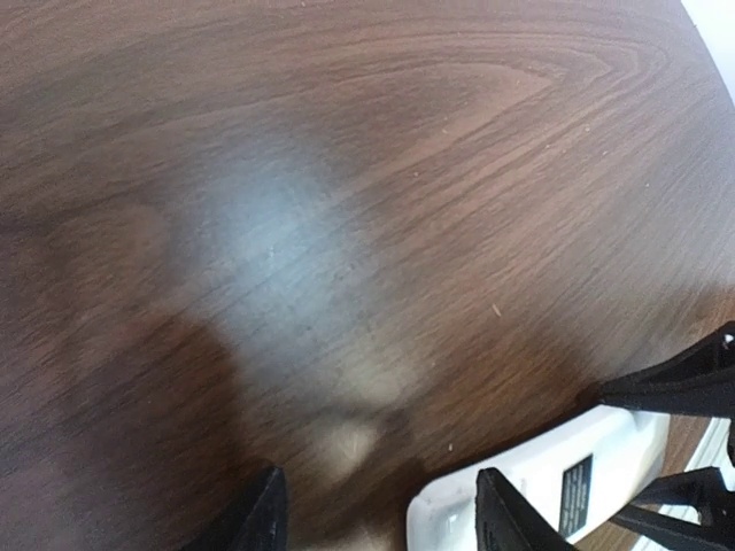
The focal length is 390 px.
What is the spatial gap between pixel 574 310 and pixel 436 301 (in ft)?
0.230

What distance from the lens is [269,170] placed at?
109 millimetres

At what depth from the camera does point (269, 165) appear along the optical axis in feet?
0.357

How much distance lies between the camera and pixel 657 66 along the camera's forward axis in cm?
22.8

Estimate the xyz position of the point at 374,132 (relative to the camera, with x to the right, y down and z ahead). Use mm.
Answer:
(-1, -52, 123)

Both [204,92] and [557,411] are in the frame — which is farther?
[557,411]

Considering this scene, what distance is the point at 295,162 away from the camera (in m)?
0.112

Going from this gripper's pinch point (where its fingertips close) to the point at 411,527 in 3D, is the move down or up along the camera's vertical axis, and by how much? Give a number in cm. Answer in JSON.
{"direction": "down", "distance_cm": 2.2}

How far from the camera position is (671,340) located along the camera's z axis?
0.609 feet

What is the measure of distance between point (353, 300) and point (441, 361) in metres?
0.036

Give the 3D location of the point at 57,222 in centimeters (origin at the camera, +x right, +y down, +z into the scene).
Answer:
(-9.2, -1.9, 8.4)

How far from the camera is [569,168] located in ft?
0.519

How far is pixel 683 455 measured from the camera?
19.1cm

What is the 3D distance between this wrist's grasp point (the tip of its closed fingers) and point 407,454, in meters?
0.026

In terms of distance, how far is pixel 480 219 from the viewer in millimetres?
136

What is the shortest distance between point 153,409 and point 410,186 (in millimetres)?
105

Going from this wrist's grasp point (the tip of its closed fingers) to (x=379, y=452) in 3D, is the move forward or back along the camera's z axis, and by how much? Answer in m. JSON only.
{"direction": "forward", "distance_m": 0.021}

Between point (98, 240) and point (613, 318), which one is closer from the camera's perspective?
point (98, 240)

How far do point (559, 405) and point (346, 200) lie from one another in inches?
4.65

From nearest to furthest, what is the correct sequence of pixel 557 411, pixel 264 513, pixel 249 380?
pixel 264 513 < pixel 249 380 < pixel 557 411

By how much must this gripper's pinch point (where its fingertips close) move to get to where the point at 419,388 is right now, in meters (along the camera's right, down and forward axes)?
(0.013, -0.020, 0.028)

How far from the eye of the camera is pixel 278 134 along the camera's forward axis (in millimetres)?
111

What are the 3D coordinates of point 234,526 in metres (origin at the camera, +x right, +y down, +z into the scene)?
(-0.028, 0.047, 0.063)

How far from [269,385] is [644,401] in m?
0.136

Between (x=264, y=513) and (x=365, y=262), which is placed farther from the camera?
(x=365, y=262)

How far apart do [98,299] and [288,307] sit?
0.056 m

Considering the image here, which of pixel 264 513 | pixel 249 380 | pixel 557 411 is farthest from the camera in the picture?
pixel 557 411
